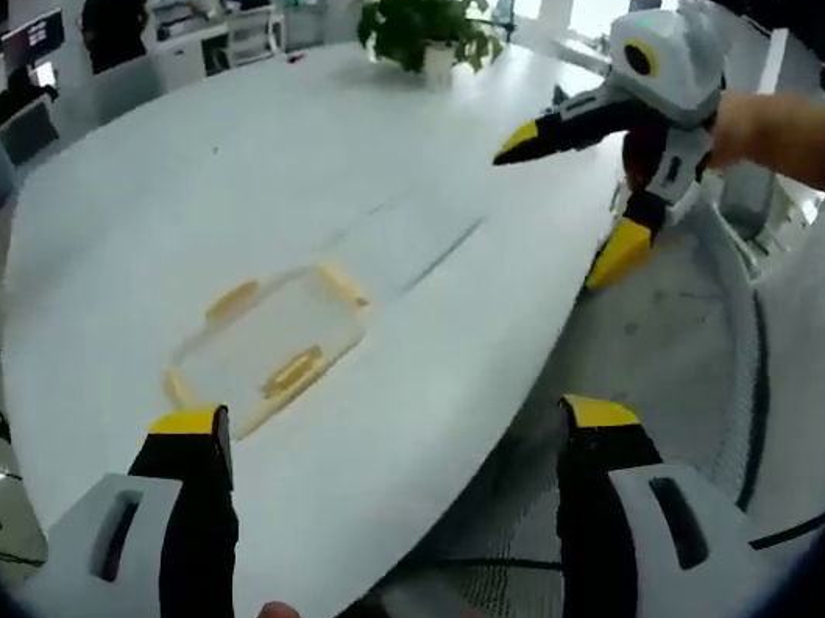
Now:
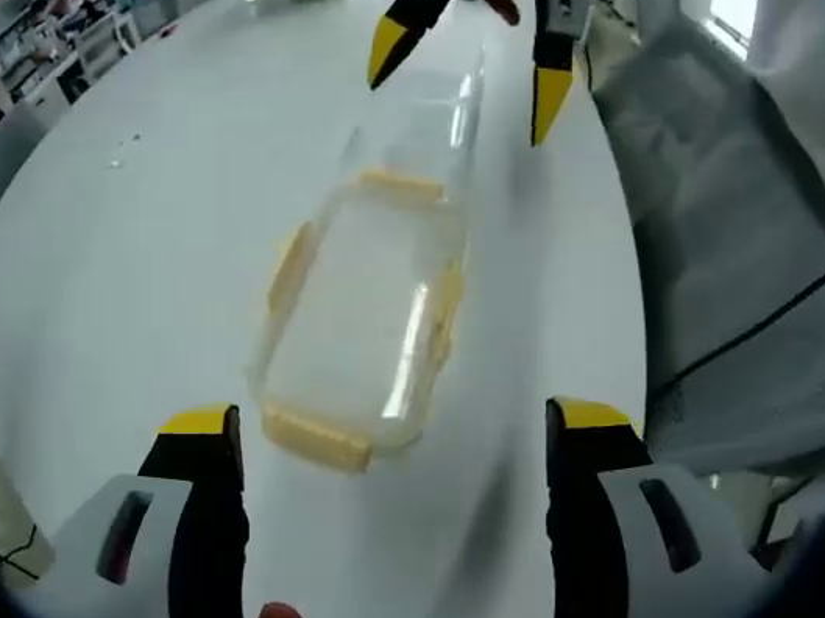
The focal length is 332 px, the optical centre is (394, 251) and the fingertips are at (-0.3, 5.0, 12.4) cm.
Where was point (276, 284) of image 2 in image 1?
[216, 308]
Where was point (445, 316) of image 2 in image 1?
[290, 382]
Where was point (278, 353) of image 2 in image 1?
[196, 350]
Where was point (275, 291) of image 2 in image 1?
[214, 311]
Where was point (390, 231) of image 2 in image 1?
[311, 314]
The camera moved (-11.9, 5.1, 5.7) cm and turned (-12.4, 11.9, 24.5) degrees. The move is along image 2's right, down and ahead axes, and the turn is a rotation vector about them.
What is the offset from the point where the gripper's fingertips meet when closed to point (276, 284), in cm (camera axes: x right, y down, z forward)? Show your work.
Match in image 1: (216, 308)
Lens distortion: too large to triangulate
Depth: about 18.6 cm
Right of the camera: about -6.9 cm
Down from the camera: about 2.0 cm
From the fingertips = (right, down, depth) - fingertips = (-6.9, 2.0, 18.6) - (-0.3, 5.0, 12.4) = (-6.6, -3.0, 6.2) cm
Between the fingers? no
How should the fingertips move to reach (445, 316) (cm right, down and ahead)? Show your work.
Match in image 1: (290, 382)
Lens distortion: small
Without the rotation = (290, 382) rotated by (12.4, -11.9, -24.5) degrees = (272, 357)
Shift in x = 272 - 445 = -173 px
Pixels from centre = 272 - 394 = -122 px
Depth = (focal length * move right - pixels from centre * move ahead) / shift = (332 * (-11.9) - (-122) * 5.7) / (-173) = (-3950.8 - (-695.4)) / (-173) = -3255.4 / (-173) = 18.8 cm
Right of the camera = (x - centre x) * depth / focal length = (445 - 394) * 18.8 / 332 = 2.9 cm
Down from the camera = (y - centre y) * depth / focal length = (316 - 251) * 18.8 / 332 = 3.7 cm
From the fingertips = (right, down, depth) - fingertips = (2.9, 3.7, 18.8) - (-0.3, 5.0, 12.4) = (3.2, -1.3, 6.4) cm
Between the fingers? no
